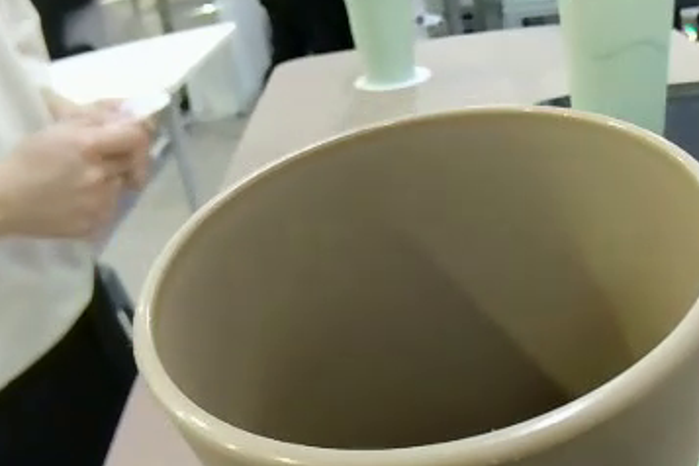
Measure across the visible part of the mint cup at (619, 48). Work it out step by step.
True size ≈ 7.2 cm
Edge pixels: (568, 48), (668, 48)
Size in pixels = 668 − 568 = 100 px
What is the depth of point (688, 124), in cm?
64.1
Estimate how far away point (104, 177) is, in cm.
46.5
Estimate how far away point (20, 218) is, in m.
0.437
